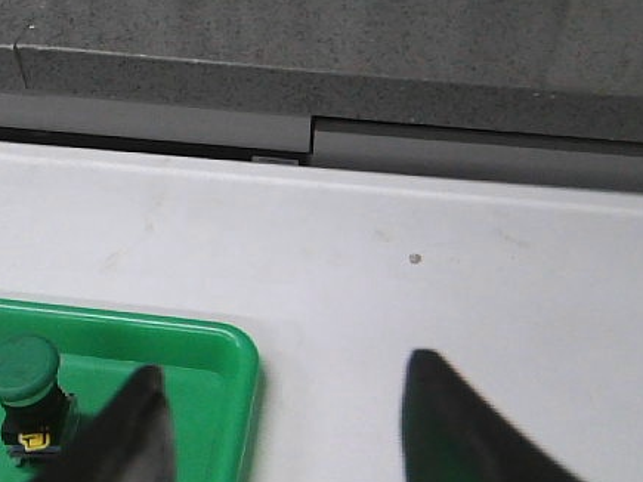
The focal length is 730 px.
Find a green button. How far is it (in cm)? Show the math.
Position in the image: (21, 367)
Endpoints: (19, 336), (19, 405)
Span in pixels = 405 - 336 = 69 px
Actual span: about 3.6 cm
Distance from the camera = focal length * actual span / span in pixels = 730 * 3.6 / 69 = 38.1 cm
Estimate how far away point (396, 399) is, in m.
0.442
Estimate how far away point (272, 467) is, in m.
0.409
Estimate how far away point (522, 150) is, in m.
0.574
